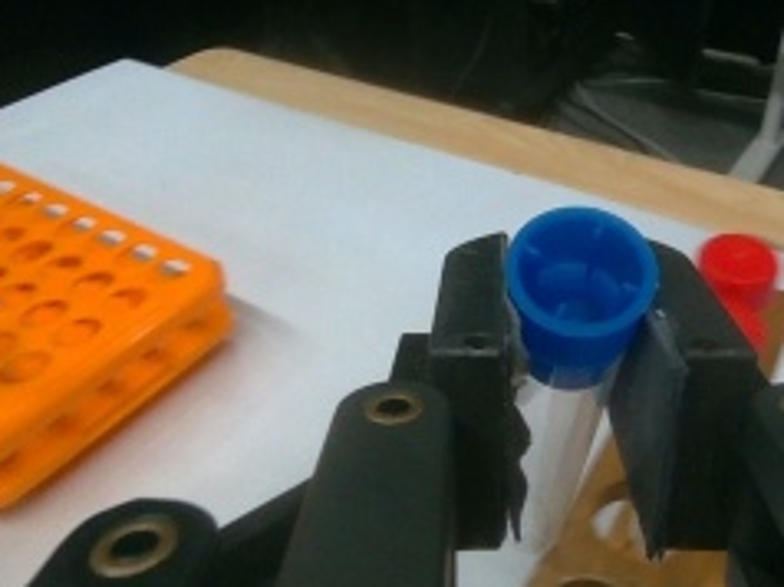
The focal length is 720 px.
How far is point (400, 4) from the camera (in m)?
1.58
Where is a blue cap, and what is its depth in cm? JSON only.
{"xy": [581, 265], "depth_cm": 8.7}
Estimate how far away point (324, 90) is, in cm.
61.6
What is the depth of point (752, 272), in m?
0.17
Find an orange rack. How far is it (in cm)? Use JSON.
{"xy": [80, 301], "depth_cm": 29.8}
